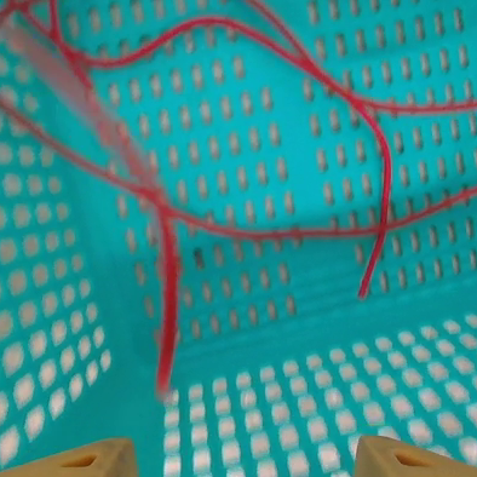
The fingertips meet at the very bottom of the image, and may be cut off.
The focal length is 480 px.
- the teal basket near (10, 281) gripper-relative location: Left by 7 centimetres, up by 1 centimetre and forward by 6 centimetres
